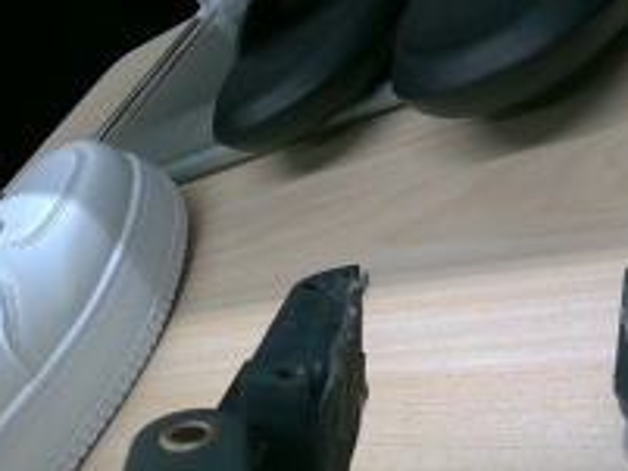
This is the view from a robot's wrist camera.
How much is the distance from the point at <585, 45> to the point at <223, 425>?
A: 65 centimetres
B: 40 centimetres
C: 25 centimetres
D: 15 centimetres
D
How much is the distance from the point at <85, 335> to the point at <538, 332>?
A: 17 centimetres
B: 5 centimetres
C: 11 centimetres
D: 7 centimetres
A
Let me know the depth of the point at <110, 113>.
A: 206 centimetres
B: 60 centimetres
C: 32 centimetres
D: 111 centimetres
B
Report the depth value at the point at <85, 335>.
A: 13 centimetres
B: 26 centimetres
B
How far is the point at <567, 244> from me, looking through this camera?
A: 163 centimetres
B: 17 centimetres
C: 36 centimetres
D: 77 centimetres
B
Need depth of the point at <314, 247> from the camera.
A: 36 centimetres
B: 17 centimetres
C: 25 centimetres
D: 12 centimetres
C
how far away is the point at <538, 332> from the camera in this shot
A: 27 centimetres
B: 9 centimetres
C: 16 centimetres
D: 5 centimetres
C
